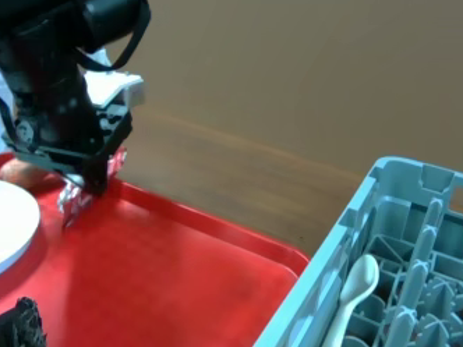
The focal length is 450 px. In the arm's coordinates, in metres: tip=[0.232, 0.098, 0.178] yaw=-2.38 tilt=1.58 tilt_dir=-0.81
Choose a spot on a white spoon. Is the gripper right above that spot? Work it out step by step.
White spoon: pixel (361, 282)
Where the gripper would land: below the image
Offset right in the image ≈ 0.099 m
Offset up in the image ≈ 0.210 m
Image right, in the arm's axes = (cos(yaw), sin(yaw)) = (cos(-2.38), sin(-2.38)) = (-0.724, -0.690)
Image up, in the arm's axes = (-sin(yaw), cos(yaw)) = (0.690, -0.724)
Move = offset right × image right + offset up × image up = 0.099 × (-0.724, -0.690) + 0.210 × (0.690, -0.724) = (0.073, -0.220) m
New position = tip + move = (0.232, 0.098) + (0.073, -0.220) = (0.305, -0.122) m
Length of the move = √(0.073² + (-0.220)²) = 0.232 m
Lined up (within 0.02 m)? 0.232 ≥ 0.02, so no
